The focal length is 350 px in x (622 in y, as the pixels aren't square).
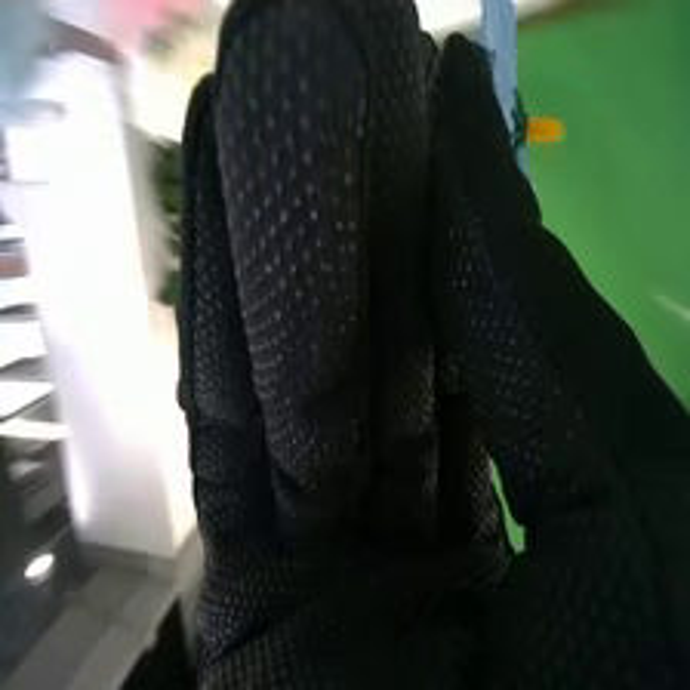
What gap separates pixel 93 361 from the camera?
2846 mm

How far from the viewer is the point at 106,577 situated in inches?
120.31

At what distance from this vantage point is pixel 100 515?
3.070 metres

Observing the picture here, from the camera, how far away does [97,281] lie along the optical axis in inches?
107.80

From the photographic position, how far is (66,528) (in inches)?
128.00

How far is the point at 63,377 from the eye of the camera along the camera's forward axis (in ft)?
9.568

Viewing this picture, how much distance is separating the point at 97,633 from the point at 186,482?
879 millimetres

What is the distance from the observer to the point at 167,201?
2872mm

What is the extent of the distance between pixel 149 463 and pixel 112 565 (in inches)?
30.13

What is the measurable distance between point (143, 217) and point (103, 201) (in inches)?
11.09

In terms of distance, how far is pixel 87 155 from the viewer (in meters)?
2.593

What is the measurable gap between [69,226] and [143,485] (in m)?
1.296

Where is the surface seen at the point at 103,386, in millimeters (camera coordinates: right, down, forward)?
(-2037, 204, 2867)

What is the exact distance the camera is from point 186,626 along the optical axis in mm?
3116

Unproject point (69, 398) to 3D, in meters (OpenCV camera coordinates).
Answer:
(-2.379, 0.269, 2.939)

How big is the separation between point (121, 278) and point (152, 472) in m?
0.932

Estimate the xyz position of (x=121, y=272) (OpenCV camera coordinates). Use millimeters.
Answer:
(-1773, -310, 2702)

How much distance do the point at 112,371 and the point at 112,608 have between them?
1.112 metres
